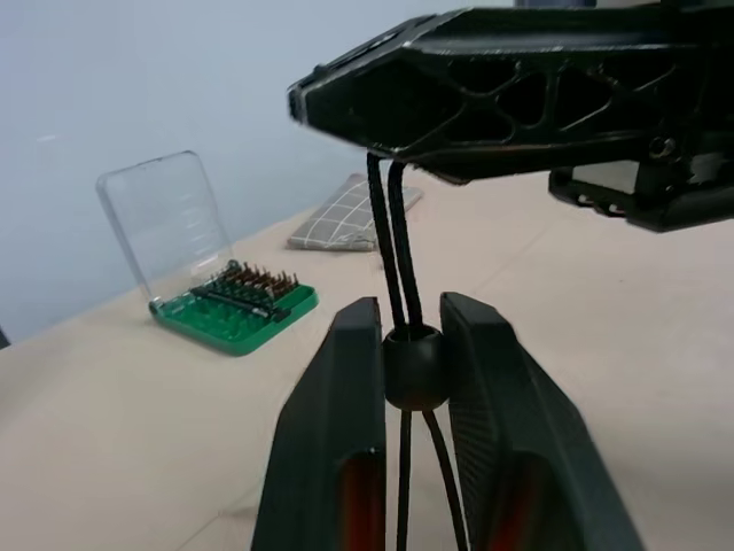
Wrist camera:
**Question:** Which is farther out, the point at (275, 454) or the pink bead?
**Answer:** Not found

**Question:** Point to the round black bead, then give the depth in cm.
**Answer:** (411, 365), 8.9 centimetres

